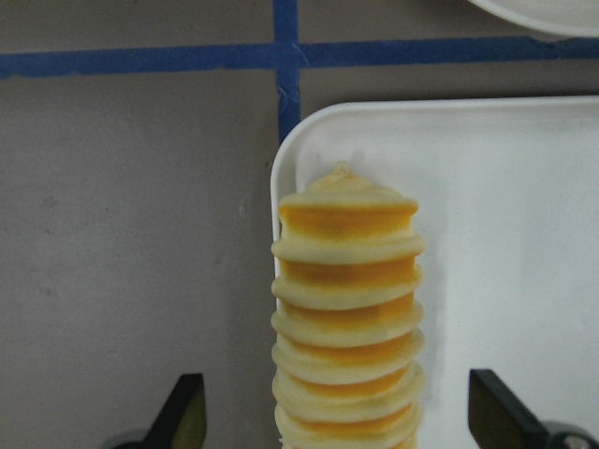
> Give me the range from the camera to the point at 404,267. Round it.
~17 cm
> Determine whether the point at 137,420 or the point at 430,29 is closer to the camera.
the point at 430,29
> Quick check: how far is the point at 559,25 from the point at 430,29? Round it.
~5 cm
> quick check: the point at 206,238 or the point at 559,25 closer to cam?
the point at 559,25
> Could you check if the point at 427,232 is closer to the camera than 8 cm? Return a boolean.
false
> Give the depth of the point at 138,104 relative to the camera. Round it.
~19 cm
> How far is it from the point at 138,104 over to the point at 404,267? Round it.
~13 cm
